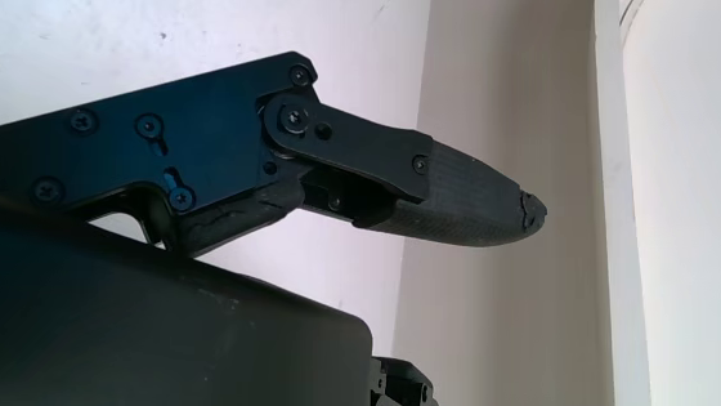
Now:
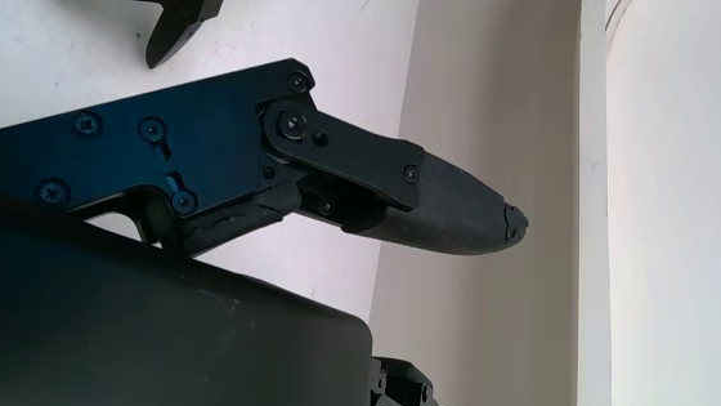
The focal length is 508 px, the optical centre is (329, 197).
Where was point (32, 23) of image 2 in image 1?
[58, 20]
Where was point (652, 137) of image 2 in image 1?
[672, 136]
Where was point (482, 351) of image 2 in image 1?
[509, 360]
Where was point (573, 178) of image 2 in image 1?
[595, 180]
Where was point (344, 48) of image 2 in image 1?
[361, 52]
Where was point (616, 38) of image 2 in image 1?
[629, 38]
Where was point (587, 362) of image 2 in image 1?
[621, 369]
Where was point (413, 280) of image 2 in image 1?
[436, 288]
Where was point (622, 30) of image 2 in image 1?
[635, 30]
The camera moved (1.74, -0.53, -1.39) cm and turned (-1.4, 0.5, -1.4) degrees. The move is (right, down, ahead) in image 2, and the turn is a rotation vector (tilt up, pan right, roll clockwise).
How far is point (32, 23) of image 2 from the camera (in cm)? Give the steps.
In image 1: (58, 20)
Lens distortion: small
Without the rotation = (58, 20) rotated by (1.4, -0.5, 1.4) degrees = (54, -2)
Shift in y = -2 - 23 = -25 px
Pixels from centre = -2 - 197 = -199 px
Depth = (focal length * move down - pixels from centre * move ahead) / shift = (508 * (-0.53) - (-199) * (-1.39)) / (-25) = (-269.24 - 276.61) / (-25) = -545.85 / (-25) = 21.8 cm
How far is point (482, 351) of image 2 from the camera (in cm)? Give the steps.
In image 1: (509, 360)
Lens distortion: small
Without the rotation = (509, 360) rotated by (1.4, -0.5, 1.4) degrees = (499, 350)
Shift in x = 499 - 482 = 17 px
Pixels from centre = 499 - 329 = 170 px
Depth = (focal length * move right - pixels from centre * move ahead) / shift = (508 * 1.74 - 170 * (-1.39)) / 17 = (883.92 - (-236.3)) / 17 = 1120.22 / 17 = 65.9 cm
